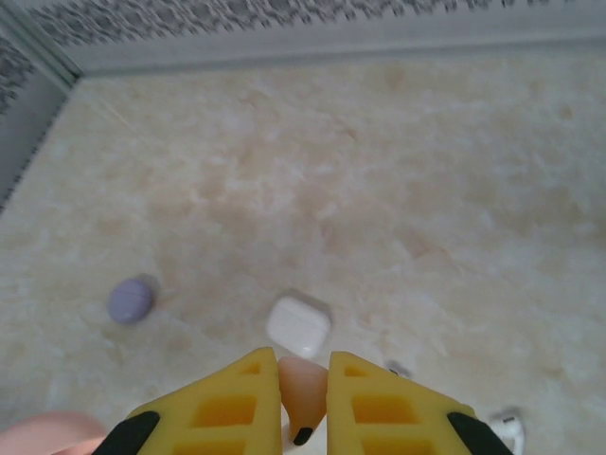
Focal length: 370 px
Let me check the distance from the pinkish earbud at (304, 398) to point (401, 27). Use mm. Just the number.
498
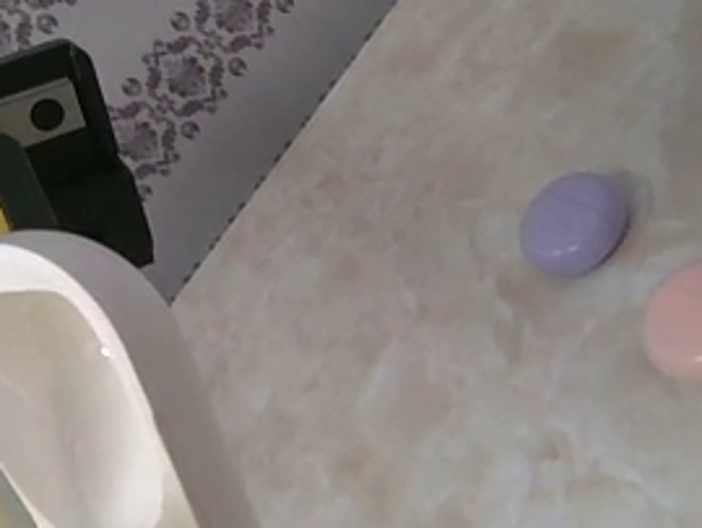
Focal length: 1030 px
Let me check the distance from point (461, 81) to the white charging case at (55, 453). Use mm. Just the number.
541
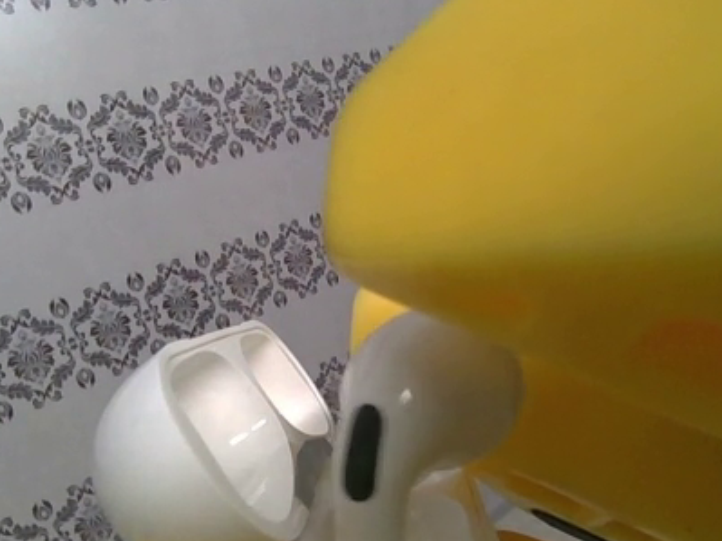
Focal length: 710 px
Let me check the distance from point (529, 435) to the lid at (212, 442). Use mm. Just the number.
31
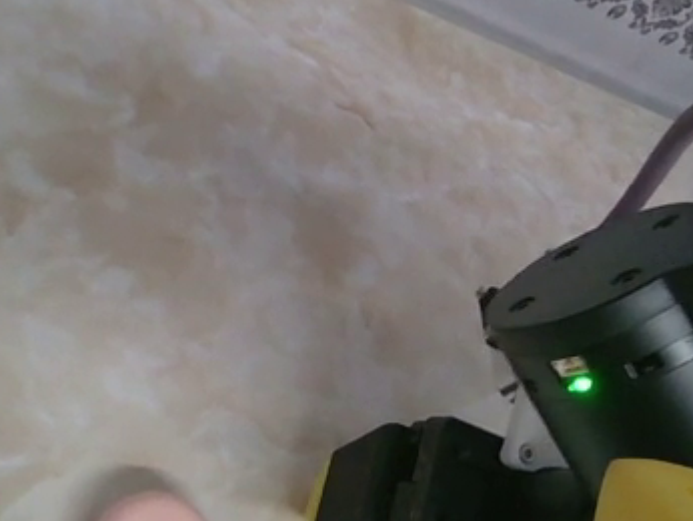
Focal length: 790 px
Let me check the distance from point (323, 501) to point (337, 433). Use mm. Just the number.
62
